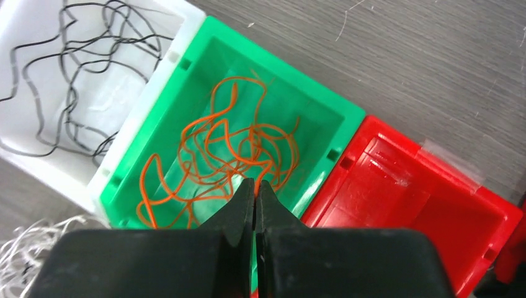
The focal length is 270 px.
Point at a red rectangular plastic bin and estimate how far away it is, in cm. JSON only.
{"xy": [391, 187], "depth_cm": 24.7}
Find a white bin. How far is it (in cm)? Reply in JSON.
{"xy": [117, 99], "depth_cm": 24.9}
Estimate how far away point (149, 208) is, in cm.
21.5
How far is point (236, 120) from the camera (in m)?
0.25
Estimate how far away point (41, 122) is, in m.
0.23
